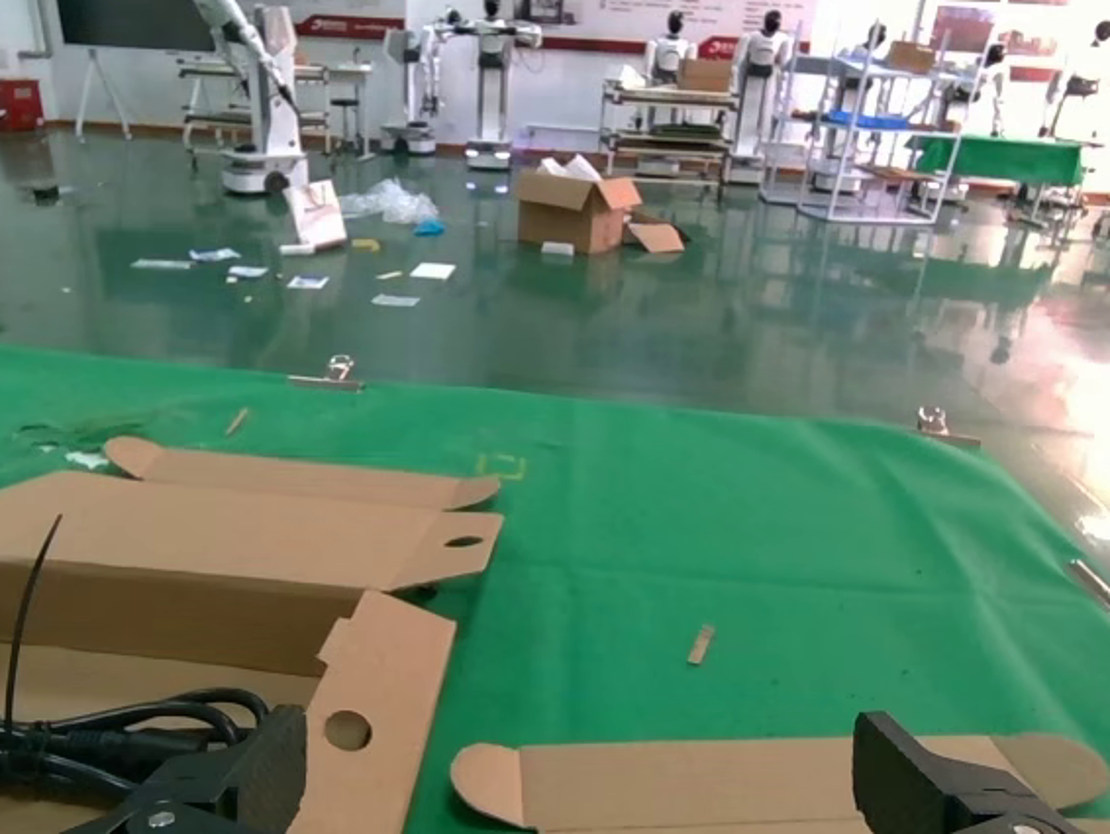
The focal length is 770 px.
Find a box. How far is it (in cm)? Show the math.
Pixel: (579, 212)
Edge pixels: (518, 208), (624, 218)
Span in the image = sqrt((624 - 518)^2 + (218 - 208)^2) = 106 px
Physical span: about 58.8 cm
Distance from the camera = focal length * physical span / span in the image = 770 * 58.8 / 106 = 427.1 cm
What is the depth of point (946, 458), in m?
0.67
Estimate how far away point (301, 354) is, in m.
2.79
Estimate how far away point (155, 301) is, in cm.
316.8
